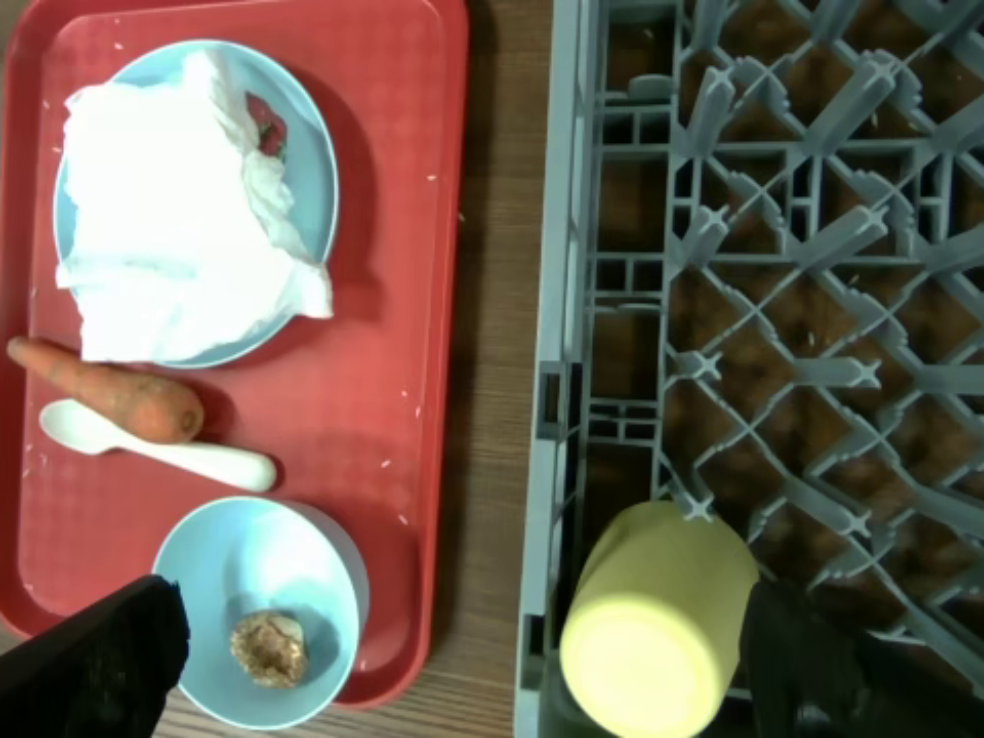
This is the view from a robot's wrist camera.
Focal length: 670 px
Input: From which side should air be blown at the carrot to move it toward the photo's middle, left or right?
Output: left
Input: With the camera's rightward direction counted as positive, is the sideways correction the gripper needs to line up with the carrot negative or positive?
Output: negative
